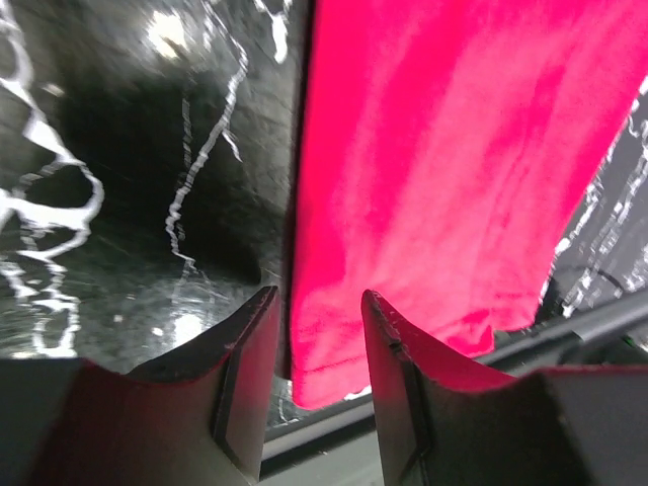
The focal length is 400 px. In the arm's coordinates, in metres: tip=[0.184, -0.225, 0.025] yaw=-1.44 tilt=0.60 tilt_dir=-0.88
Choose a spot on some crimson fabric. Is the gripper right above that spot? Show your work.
Crimson fabric: pixel (464, 118)
Where the gripper would land: (308, 284)
Error right in the image ≈ 0.068 m
Error up in the image ≈ 0.057 m
Image right, in the arm's axes = (cos(yaw), sin(yaw)) = (cos(-1.44), sin(-1.44)) = (0.130, -0.991)
Image up, in the arm's axes = (-sin(yaw), cos(yaw)) = (0.991, 0.130)
Move = error right * image right + error up * image up = 0.068 * (0.130, -0.991) + 0.057 * (0.991, 0.130) = (0.065, -0.060) m
New position = tip + move = (0.184, -0.225) + (0.065, -0.060) = (0.249, -0.285) m
Length of the move = sqrt(0.065^2 + (-0.060)^2) = 0.088 m
Lined up (within 0.02 m)? 0.088 >= 0.02, so no
